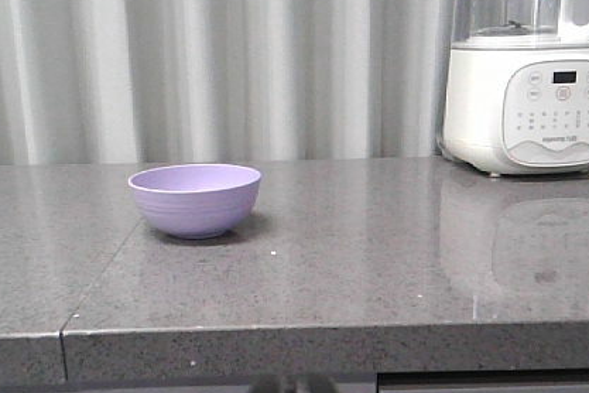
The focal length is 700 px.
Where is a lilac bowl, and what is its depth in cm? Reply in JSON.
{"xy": [188, 201], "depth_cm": 66.1}
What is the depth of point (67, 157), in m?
1.14
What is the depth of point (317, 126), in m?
1.15
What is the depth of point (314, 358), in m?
0.51
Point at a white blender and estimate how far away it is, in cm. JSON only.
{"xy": [530, 102], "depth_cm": 88.7}
